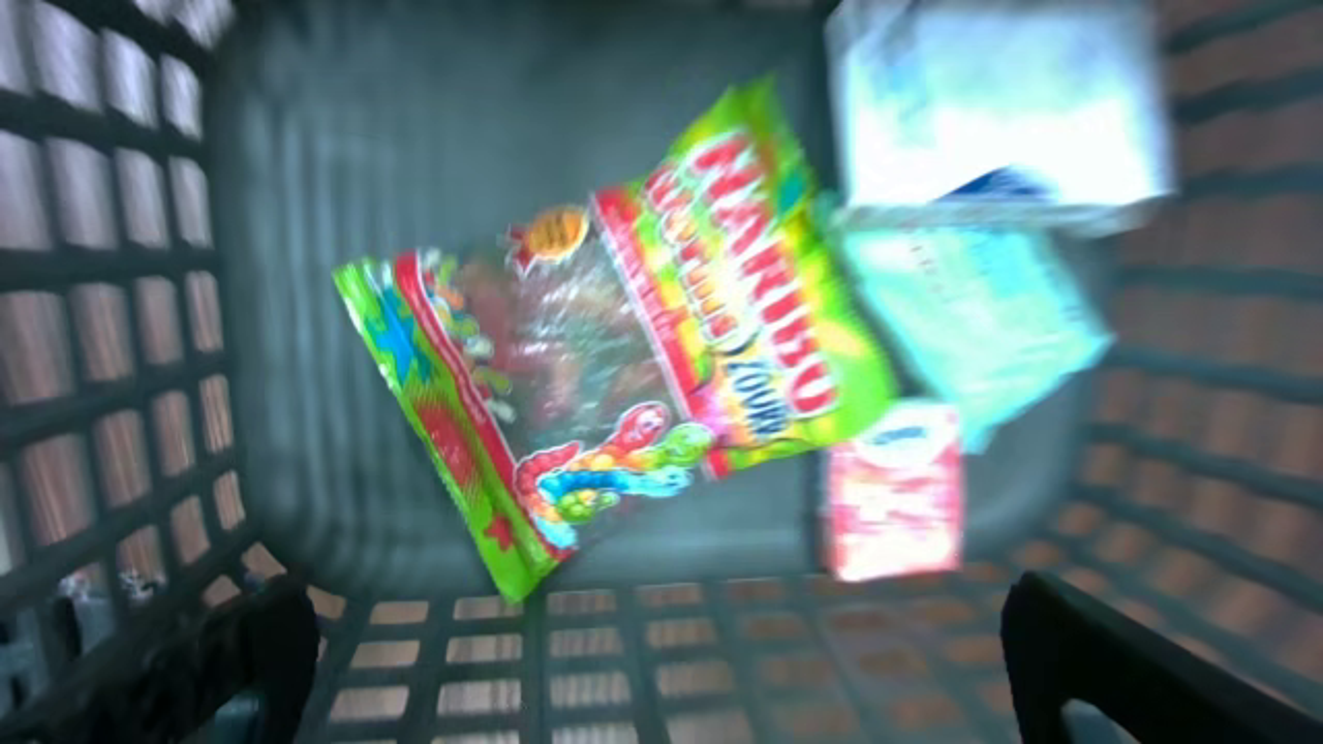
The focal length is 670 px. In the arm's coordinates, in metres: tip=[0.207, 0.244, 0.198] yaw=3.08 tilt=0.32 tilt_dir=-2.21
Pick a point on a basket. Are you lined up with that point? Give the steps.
Basket: pixel (259, 141)
Spot straight below the gripper: (584, 386)
Error right in the image ≈ -0.110 m
Error up in the image ≈ 0.085 m
Image right, in the arm's axes = (cos(yaw), sin(yaw)) = (cos(3.08), sin(3.08)) = (-0.998, 0.062)
Image up, in the arm's axes = (-sin(yaw), cos(yaw)) = (-0.062, -0.998)
Move = error right × image right + error up × image up = -0.110 × (-0.998, 0.062) + 0.085 × (-0.062, -0.998) = (0.105, -0.092) m
Target = tip + move = (0.207, 0.244) + (0.105, -0.092) = (0.312, 0.152) m
Length of the move = √(0.105² + (-0.092)²) = 0.140 m
Lined up (within 0.02 m)? 0.140 ≥ 0.02, so no
